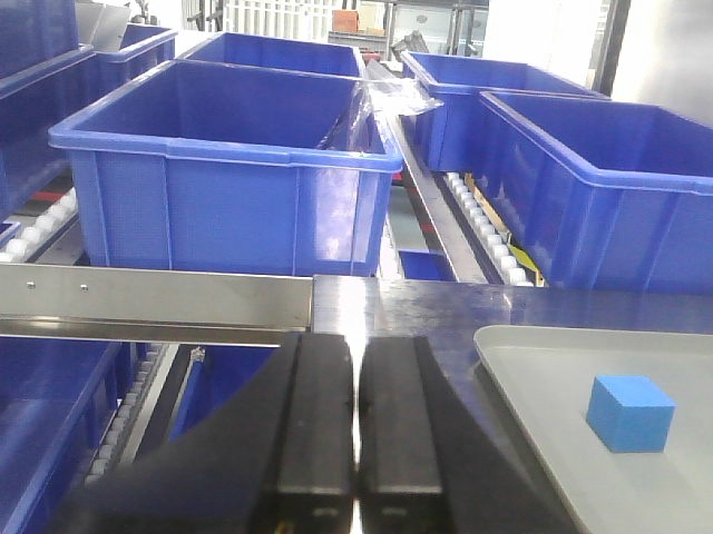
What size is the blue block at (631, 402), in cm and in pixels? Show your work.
Real size ~ 4.6 cm
Edges: (631, 376), (631, 451)
Apparent size = 451 - 376 = 75 px
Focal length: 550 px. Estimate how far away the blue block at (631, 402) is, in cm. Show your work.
Distance = focal length * real size / apparent size = 550 * 4.6 / 75 = 33.7 cm
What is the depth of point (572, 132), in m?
0.999
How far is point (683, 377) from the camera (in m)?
0.438
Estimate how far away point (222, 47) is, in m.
1.310
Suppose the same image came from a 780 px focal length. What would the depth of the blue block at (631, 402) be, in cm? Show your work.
Distance = focal length * real size / apparent size = 780 * 4.6 / 75 = 47.8 cm
